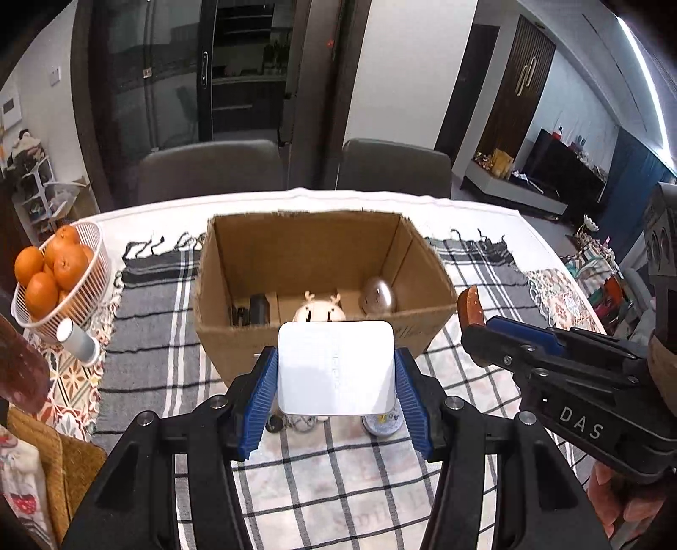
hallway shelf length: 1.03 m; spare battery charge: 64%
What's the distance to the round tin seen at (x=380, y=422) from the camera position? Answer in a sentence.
The depth of the round tin seen at (x=380, y=422) is 27.1 centimetres.
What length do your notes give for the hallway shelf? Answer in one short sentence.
The hallway shelf is listed as 1.03 m long.
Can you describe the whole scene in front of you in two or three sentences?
I'm facing a table covered with a white cloth and a fringed plaid cloth, with an open cardboard box on it and a basket of oranges to the left. My blue-padded jaws are around a white, rounded-square object, and another black gripper marked DAS reaches in from the right. Behind the table are two dark chairs, dark-framed glass doors and a living area.
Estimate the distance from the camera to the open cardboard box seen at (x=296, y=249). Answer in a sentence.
The z-distance from the camera to the open cardboard box seen at (x=296, y=249) is 31.7 centimetres.
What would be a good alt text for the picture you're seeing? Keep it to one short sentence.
A gripper with blue pads holds a white rounded square in front of an open cardboard box on a table.
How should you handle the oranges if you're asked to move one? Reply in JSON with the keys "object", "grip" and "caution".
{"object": "orange", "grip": "close gently around the middle of the fruit", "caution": "avoid squeezing hard, and don't let the others roll out of the basket"}
